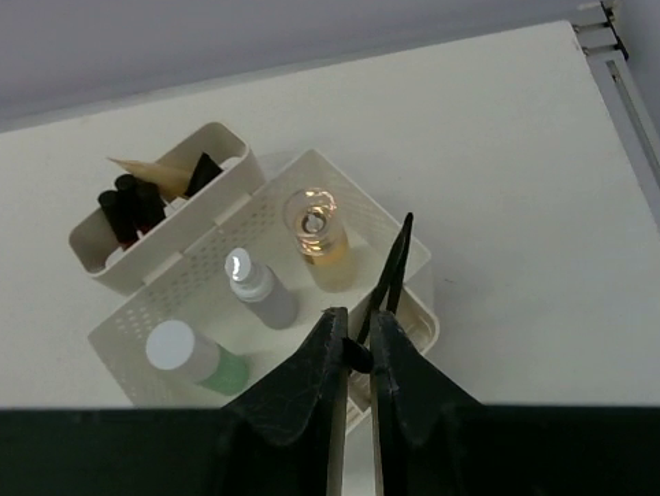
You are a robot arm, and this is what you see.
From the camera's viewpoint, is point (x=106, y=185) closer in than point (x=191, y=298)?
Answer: No
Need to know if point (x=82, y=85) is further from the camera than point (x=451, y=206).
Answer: Yes
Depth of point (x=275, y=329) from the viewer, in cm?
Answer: 43.5 cm
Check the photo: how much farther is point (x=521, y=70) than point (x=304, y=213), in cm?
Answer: 14.9 cm
